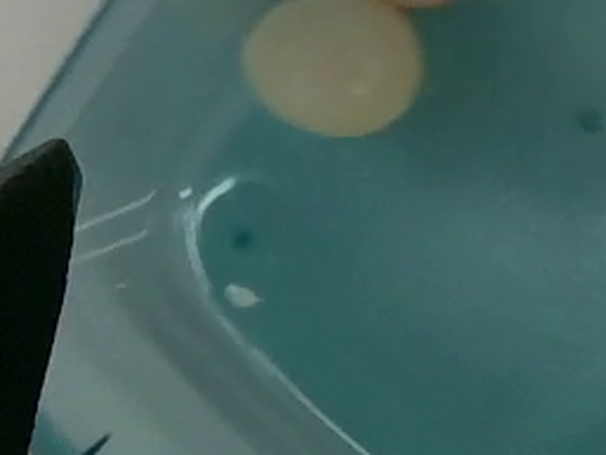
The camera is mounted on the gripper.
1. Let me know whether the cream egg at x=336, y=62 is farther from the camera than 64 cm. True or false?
false
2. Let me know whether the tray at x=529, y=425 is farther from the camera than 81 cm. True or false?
false
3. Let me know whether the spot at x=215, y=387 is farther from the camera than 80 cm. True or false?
false
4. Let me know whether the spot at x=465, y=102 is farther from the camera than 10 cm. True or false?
true
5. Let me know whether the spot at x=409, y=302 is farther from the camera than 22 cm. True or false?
true
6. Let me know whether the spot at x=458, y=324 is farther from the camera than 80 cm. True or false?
false
